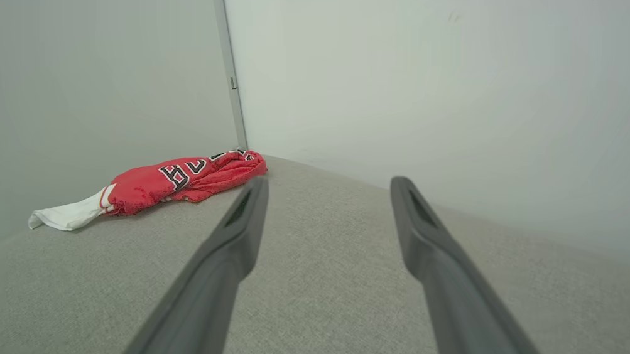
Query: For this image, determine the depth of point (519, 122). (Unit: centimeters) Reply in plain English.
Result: Point (519, 122) has a depth from the camera of 48 cm.
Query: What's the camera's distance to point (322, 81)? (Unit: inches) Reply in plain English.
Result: In this image, the depth of point (322, 81) is roughly 29 in.
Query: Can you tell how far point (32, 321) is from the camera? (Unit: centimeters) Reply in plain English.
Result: From the viewpoint of this photo, point (32, 321) is 28 cm away.
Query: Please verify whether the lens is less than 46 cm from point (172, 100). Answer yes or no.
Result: no
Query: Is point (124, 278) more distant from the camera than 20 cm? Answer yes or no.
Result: yes
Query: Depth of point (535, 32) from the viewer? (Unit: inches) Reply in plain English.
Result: The depth of point (535, 32) is 17 in.
